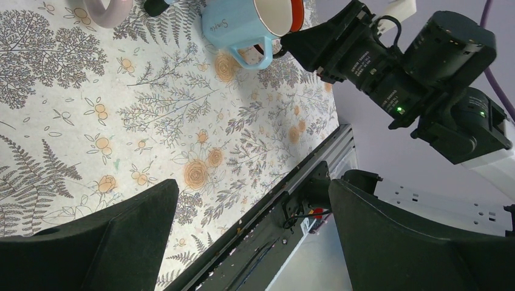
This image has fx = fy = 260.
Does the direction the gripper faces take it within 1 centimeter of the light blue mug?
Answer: no
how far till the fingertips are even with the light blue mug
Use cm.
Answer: 24.1 centimeters
